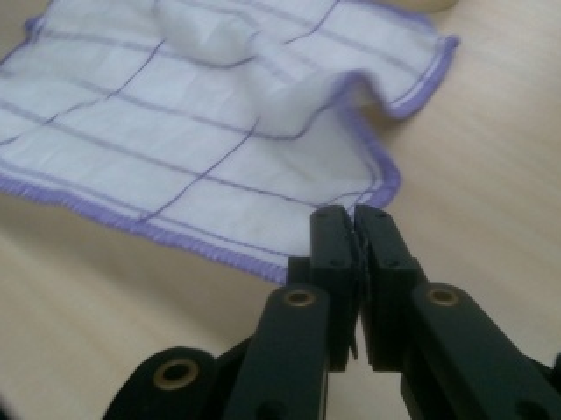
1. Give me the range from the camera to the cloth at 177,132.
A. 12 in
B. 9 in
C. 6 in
B.
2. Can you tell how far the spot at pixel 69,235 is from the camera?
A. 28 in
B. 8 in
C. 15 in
B.
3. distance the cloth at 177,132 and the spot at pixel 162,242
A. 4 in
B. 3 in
B.
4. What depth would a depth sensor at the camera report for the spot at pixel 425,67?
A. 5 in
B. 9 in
B.
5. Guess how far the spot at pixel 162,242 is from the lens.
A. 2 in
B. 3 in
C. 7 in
C.
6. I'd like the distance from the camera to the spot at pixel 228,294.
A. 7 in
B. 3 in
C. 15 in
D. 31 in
A.
